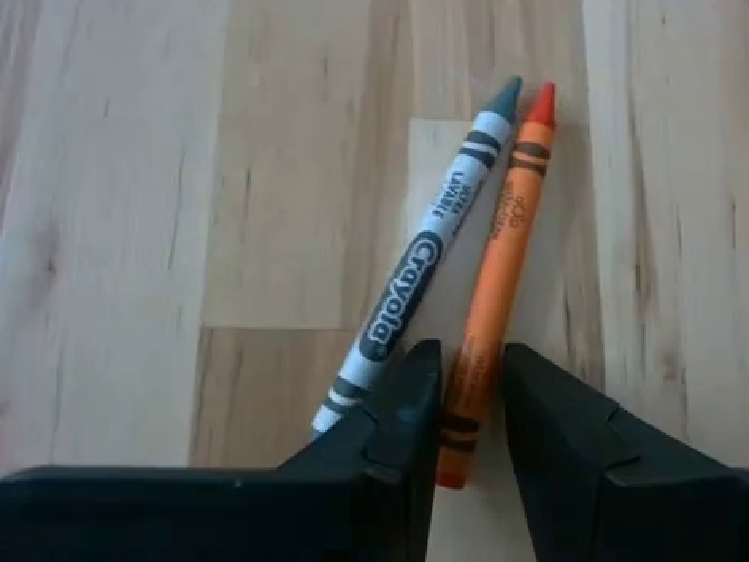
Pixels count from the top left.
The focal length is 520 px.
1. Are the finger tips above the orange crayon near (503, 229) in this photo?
Nope
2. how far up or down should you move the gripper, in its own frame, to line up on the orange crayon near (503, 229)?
Up by 28mm
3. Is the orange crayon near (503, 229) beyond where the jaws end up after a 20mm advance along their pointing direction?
Nope
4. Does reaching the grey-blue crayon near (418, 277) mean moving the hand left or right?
left
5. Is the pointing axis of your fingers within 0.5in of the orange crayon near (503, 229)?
Nope
